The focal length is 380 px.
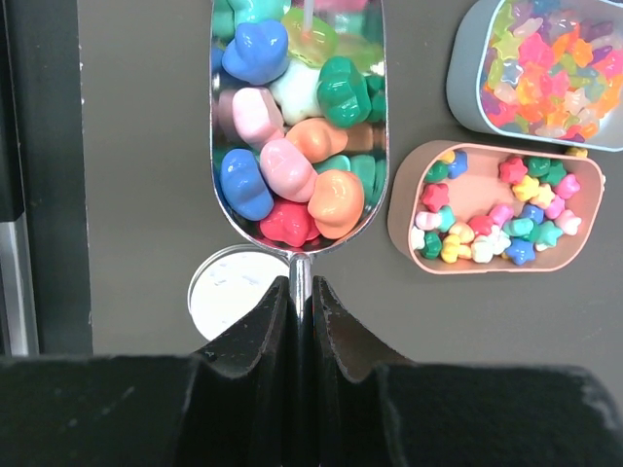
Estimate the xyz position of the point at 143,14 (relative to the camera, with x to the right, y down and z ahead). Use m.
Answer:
(-0.100, -0.132, 0.224)

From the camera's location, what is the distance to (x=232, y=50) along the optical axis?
120mm

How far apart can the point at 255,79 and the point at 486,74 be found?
23.0cm

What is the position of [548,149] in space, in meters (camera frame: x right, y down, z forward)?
(0.209, -0.077, 0.332)

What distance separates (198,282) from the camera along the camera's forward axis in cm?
28.1

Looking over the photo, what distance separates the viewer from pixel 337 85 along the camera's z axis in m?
0.12

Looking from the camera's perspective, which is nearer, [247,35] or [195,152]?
[247,35]

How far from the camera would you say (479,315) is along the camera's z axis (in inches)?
15.35

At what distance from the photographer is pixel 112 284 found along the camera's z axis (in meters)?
0.27

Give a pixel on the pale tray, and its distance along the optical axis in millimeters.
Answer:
(467, 97), 275 millimeters

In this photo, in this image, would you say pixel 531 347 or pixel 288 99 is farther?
pixel 531 347

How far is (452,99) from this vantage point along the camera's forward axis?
29.3 cm

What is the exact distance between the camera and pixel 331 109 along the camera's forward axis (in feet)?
0.39

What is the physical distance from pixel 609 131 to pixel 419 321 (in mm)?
243

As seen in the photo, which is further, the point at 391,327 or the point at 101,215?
the point at 391,327

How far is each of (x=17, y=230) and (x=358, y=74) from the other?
0.787ft

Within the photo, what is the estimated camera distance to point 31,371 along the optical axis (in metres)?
0.03

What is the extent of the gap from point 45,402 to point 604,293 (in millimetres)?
554

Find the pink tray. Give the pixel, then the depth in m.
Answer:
(400, 214), 0.298 m

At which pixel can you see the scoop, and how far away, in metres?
(302, 266), 0.122 metres
